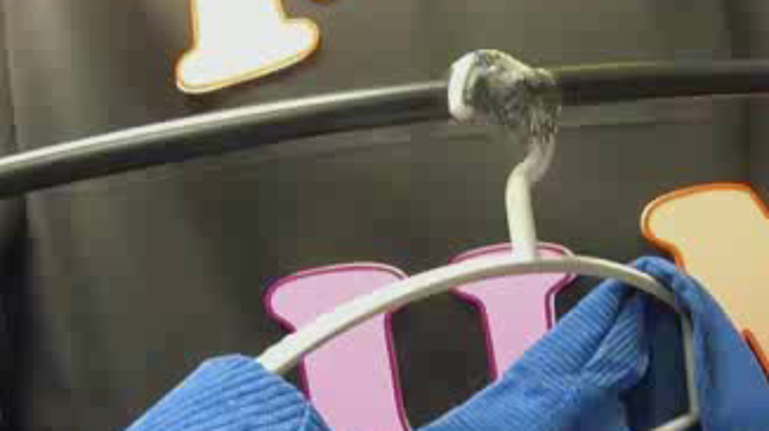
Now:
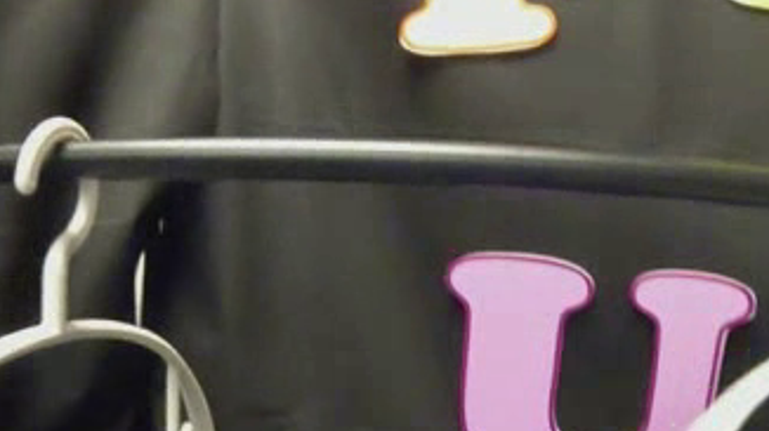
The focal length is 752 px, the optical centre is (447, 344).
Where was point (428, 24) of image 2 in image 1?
[199, 62]
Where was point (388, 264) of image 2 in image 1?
[217, 305]
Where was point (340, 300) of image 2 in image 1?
[170, 346]
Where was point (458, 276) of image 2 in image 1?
[278, 300]
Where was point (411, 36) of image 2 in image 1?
[186, 77]
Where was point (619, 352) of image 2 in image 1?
[452, 343]
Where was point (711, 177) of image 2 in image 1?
[300, 112]
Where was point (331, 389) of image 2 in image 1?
out of view
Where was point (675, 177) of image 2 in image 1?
[261, 122]
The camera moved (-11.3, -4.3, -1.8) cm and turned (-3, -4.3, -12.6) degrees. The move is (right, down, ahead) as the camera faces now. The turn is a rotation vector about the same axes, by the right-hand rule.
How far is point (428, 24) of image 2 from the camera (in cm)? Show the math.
Match in image 1: (199, 62)
Lens distortion: too large to triangulate
Estimated depth ~ 78.5 cm
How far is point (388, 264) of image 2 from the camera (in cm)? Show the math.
Match in image 1: (217, 305)
Lens distortion: too large to triangulate
Estimated depth ~ 80.4 cm
